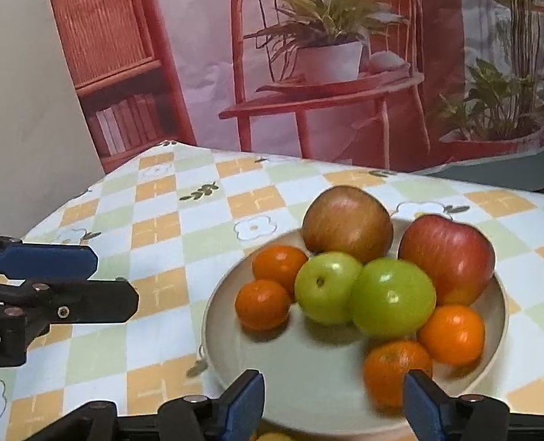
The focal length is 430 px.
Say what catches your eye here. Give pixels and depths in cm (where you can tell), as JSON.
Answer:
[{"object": "plate", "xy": [310, 389], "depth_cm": 24.3}, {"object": "oranges", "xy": [395, 371]}]

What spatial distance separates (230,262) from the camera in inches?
14.84

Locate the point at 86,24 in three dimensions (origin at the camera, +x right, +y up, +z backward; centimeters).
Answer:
(-36.9, 38.7, -73.9)

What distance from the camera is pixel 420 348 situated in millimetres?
217

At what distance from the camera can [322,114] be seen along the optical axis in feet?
3.059

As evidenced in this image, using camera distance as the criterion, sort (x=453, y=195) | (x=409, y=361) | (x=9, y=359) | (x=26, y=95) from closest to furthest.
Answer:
1. (x=9, y=359)
2. (x=409, y=361)
3. (x=453, y=195)
4. (x=26, y=95)

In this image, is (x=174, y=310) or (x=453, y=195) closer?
(x=174, y=310)

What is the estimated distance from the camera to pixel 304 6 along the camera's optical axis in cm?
80.9

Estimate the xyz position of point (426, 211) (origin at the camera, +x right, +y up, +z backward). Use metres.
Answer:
(0.142, 0.010, -0.389)

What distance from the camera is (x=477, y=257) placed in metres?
0.236

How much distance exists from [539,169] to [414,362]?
1.162 metres

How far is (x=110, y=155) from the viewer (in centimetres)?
87.8

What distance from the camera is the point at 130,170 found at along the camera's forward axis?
2.065 ft

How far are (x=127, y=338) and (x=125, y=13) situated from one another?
0.673m

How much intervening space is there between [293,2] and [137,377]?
76.3cm

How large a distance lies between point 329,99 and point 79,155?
72.3cm

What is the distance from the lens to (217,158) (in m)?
0.596

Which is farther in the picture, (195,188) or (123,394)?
(195,188)
